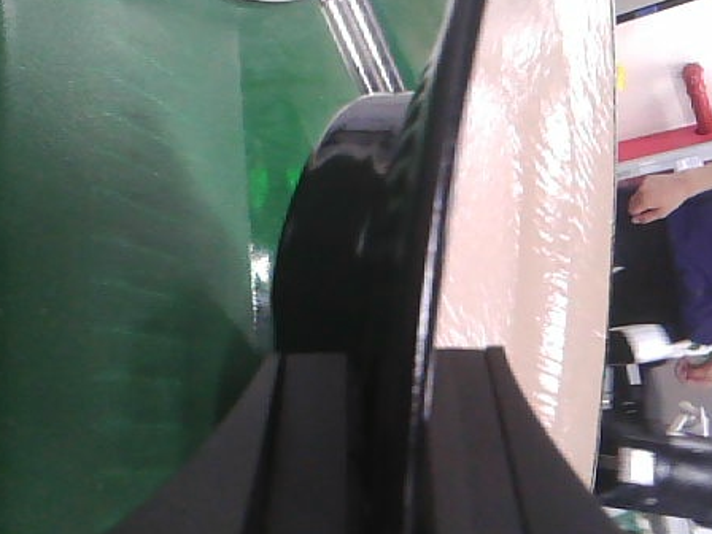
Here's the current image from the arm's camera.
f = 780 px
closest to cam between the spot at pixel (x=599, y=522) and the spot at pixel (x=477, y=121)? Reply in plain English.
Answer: That would be the spot at pixel (x=599, y=522).
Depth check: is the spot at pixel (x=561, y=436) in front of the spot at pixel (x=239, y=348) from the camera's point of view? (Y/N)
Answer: Y
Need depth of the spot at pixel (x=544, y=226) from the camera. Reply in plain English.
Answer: Around 23.6 cm.
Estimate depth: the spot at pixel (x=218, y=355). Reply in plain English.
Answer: 40.0 cm.
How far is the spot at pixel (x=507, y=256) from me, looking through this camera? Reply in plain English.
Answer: I'd estimate 22.3 cm.
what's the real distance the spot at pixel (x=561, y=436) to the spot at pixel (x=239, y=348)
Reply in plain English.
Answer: It comes to 20.3 cm.
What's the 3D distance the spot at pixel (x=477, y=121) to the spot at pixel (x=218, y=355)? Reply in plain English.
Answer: It comes to 24.4 cm.
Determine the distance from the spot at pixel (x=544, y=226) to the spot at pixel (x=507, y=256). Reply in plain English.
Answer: Just about 2.1 cm.
